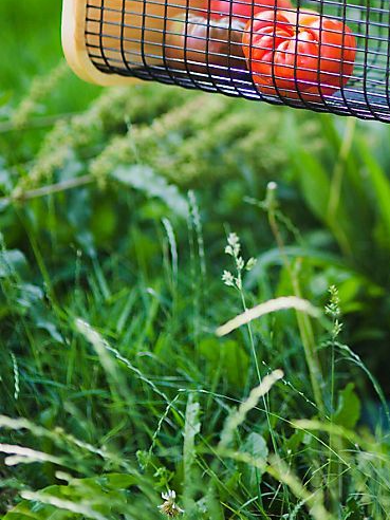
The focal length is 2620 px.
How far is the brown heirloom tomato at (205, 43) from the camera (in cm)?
253.3
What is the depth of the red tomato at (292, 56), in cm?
244.8
